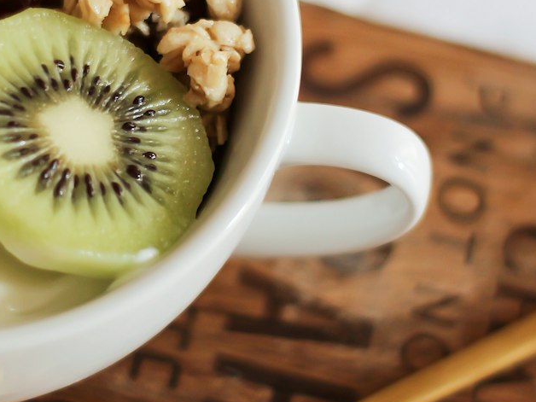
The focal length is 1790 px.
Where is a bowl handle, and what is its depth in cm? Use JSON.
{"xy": [354, 212], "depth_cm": 28.4}
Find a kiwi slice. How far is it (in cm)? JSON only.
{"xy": [65, 143], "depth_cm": 26.6}
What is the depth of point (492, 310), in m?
0.319
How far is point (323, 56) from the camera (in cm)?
34.0
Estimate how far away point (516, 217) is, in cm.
32.8
